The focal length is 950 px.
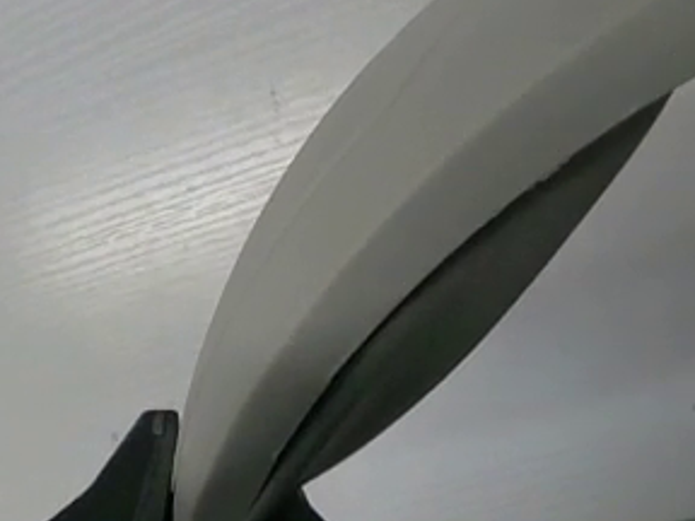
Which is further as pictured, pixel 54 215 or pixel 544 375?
pixel 54 215

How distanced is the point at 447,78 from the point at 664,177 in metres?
0.263

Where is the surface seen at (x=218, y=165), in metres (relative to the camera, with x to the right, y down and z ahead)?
(-0.048, -0.035, 0.349)

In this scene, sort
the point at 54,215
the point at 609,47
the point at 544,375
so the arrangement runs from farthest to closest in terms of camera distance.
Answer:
the point at 54,215
the point at 544,375
the point at 609,47

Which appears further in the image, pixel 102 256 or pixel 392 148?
pixel 102 256

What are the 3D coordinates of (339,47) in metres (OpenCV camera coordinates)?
(-0.004, -0.074, 0.338)

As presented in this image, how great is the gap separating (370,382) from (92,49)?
29.9 centimetres

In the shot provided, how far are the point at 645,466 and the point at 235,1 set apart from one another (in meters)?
0.218

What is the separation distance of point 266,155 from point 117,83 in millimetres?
63

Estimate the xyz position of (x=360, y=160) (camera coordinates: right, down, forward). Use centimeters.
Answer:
(0.1, -0.9, 8.4)

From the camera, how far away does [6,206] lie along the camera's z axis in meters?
0.363

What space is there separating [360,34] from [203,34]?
5.7cm

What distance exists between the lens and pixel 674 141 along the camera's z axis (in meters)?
0.324

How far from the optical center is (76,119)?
0.355 meters

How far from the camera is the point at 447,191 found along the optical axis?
7.4cm

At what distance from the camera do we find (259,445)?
0.272 ft

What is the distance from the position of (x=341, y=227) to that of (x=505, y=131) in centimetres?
1.6

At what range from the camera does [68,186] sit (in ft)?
1.176

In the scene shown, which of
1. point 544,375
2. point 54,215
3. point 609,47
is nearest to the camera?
point 609,47

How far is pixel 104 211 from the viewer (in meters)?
0.357

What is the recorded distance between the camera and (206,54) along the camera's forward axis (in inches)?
13.61

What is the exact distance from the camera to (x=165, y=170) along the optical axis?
35.2 centimetres
